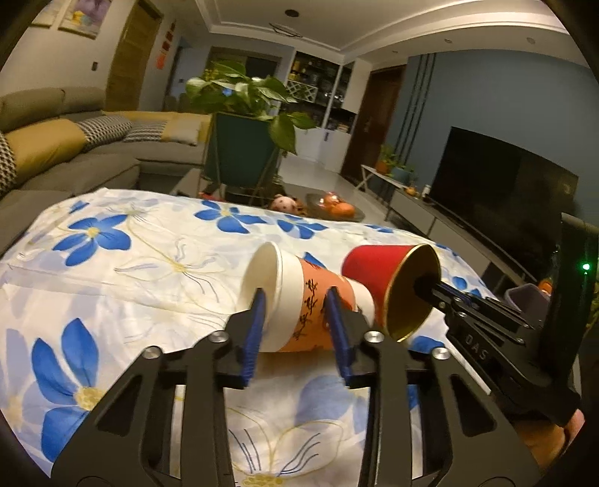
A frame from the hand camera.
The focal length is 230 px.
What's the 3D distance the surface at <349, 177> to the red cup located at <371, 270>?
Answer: 4.122 m
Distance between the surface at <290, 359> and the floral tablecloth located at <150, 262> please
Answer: 0.139 m
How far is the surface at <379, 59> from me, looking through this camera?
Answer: 2.939 m
